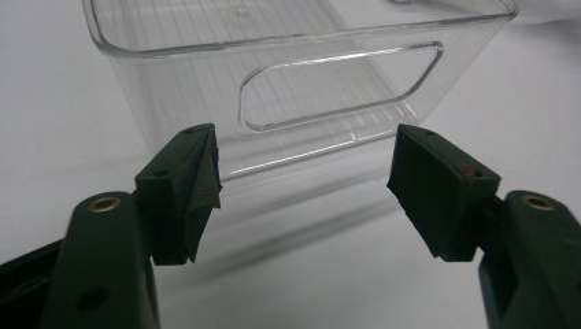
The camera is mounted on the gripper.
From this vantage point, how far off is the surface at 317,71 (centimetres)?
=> 20.0 centimetres
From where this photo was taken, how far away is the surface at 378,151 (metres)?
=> 0.175 metres
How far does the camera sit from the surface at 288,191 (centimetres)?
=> 15.3 centimetres
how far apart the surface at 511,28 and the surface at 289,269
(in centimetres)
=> 31.3 centimetres
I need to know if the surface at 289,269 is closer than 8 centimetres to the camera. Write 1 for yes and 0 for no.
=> 0
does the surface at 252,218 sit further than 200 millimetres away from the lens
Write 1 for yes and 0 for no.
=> 0
